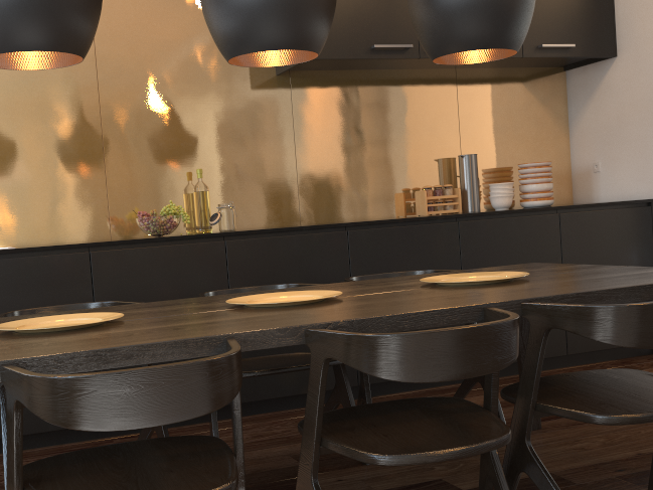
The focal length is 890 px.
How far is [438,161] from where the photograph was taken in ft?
17.7

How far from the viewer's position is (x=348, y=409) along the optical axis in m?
2.37

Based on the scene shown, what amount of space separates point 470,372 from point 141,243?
2386 millimetres

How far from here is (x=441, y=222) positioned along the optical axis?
4625 mm

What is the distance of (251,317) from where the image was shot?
234cm

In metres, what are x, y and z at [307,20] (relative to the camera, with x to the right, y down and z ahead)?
(-0.06, -0.64, 2.54)

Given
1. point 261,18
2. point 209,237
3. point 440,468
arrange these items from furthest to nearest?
point 209,237
point 440,468
point 261,18

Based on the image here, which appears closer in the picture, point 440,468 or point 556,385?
point 556,385

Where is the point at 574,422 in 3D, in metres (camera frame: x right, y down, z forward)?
(1.03, 0.74, 3.73)

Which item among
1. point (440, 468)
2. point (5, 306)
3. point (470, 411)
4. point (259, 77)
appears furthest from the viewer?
point (259, 77)

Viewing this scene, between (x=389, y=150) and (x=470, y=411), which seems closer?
(x=470, y=411)

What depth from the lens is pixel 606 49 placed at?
528 centimetres

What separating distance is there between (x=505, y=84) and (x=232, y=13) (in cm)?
337

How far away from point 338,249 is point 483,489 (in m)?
2.12

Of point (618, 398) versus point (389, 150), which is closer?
point (618, 398)

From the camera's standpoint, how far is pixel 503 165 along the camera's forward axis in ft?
18.3

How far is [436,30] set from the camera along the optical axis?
111 inches

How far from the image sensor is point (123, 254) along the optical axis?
3.98 meters

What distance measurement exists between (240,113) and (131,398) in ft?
11.2

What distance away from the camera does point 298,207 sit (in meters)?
5.05

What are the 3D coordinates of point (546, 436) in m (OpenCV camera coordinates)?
(0.87, 0.76, 3.53)

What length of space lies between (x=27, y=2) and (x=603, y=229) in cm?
362

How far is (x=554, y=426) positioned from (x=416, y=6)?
1831mm
